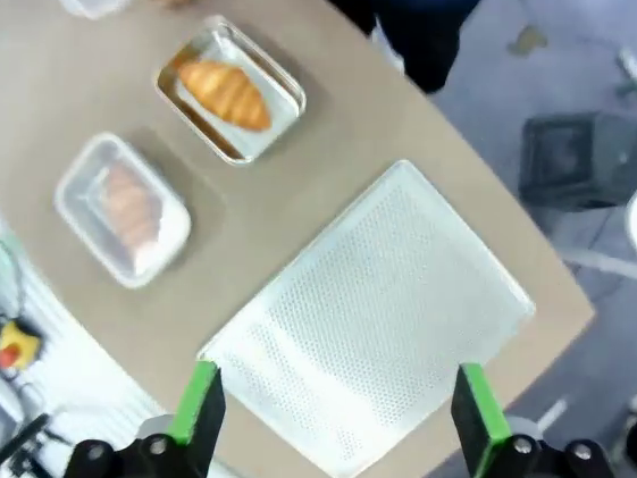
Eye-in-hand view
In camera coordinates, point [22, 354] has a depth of 65.0cm.
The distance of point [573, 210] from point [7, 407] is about 188.1cm.
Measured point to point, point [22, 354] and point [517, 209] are 92.8cm apart.
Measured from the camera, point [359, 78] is 52.8cm away.
